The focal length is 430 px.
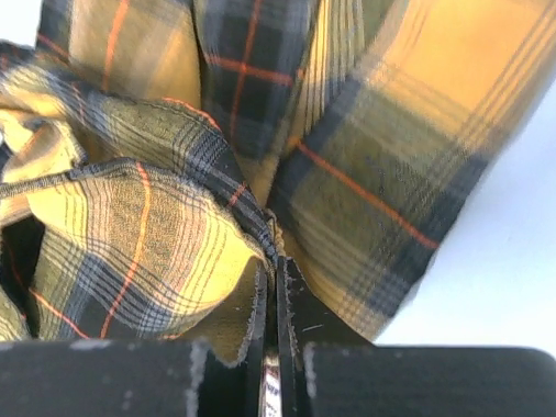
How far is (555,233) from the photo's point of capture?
172 mm

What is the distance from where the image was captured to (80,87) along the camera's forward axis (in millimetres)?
190

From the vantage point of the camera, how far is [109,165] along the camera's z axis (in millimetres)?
174

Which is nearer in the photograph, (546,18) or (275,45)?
(546,18)

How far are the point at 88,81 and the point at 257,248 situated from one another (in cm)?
12.3

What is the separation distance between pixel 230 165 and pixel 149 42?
8.2cm

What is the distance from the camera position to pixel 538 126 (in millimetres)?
171

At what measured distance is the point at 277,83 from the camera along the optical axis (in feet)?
0.619

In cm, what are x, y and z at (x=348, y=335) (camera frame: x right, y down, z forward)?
(1.4, 2.5, 8.4)

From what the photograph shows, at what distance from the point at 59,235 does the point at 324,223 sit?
122 mm

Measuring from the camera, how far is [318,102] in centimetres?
18.6

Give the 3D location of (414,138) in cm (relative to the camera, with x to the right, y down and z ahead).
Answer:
(5.1, -2.6, 16.3)

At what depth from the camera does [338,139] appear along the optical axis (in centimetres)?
18.1

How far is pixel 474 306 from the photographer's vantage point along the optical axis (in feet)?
0.620

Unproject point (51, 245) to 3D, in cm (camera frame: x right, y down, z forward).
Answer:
(-10.9, 1.7, 20.5)

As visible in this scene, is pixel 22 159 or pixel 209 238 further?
pixel 22 159

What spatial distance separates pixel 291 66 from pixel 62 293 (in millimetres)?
149

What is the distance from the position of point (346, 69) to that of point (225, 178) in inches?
2.67

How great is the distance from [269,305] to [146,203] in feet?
0.292

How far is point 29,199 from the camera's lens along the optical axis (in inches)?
7.74

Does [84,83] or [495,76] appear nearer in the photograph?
[495,76]
